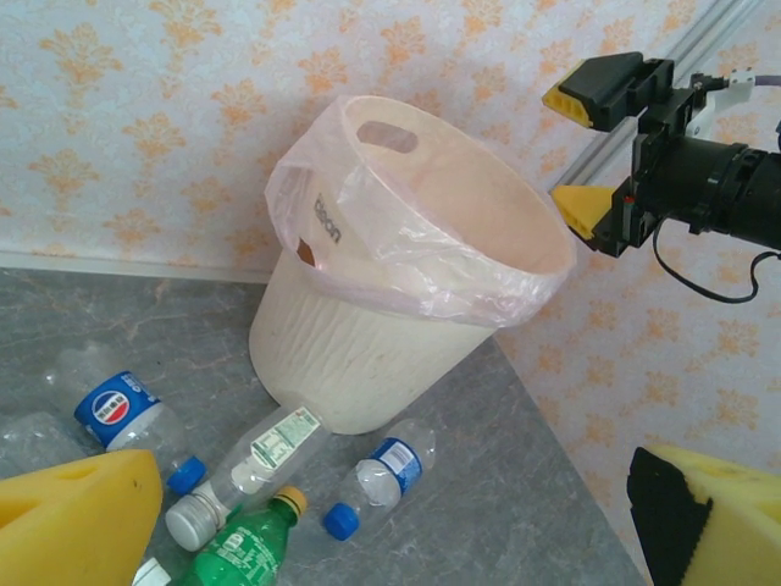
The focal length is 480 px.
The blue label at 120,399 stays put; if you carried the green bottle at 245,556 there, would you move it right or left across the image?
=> left
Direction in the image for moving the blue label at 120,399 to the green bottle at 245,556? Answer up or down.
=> down
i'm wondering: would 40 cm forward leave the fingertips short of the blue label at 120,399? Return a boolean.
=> false
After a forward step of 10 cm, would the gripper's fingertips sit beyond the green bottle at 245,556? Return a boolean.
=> false
